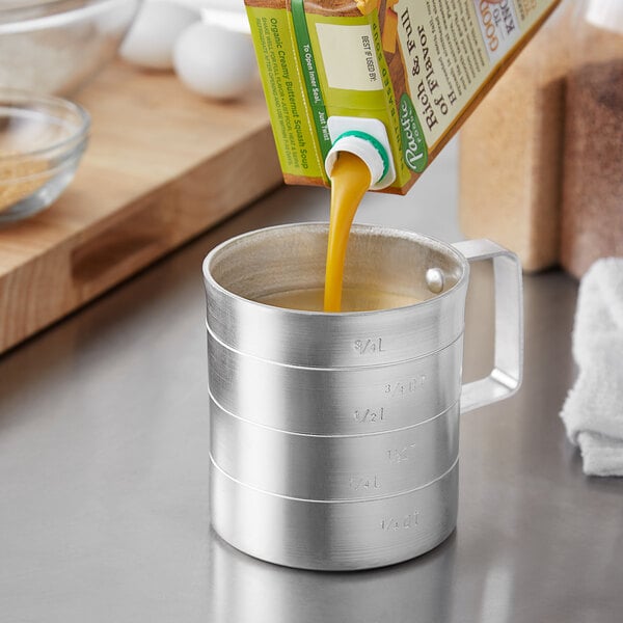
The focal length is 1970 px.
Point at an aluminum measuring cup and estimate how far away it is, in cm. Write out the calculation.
Position in the image: (344, 395)
Edge pixels: (294, 566), (397, 229)
Apparent size = √((397 − 294)² + (566 − 229)²) = 352 px
Real size ≈ 13.9 cm
Distance = focal length × real size ÷ apparent size = 1970 × 13.9 ÷ 352 = 77.8 cm
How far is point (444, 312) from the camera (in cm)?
76.8
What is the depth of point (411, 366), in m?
0.766
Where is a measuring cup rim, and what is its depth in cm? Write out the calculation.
Position in the image: (355, 229)
Edge pixels: (201, 269), (467, 265)
Apparent size = √((467 − 201)² + (269 − 265)²) = 266 px
Real size ≈ 10.9 cm
Distance = focal length × real size ÷ apparent size = 1970 × 10.9 ÷ 266 = 80.7 cm
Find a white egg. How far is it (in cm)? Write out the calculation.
Position in the image: (215, 60)
Edge pixels: (175, 43), (252, 79)
Apparent size = √((252 − 175)² + (79 − 43)²) = 85 px
Real size ≈ 5.2 cm
Distance = focal length × real size ÷ apparent size = 1970 × 5.2 ÷ 85 = 120.5 cm
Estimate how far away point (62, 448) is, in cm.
90.0
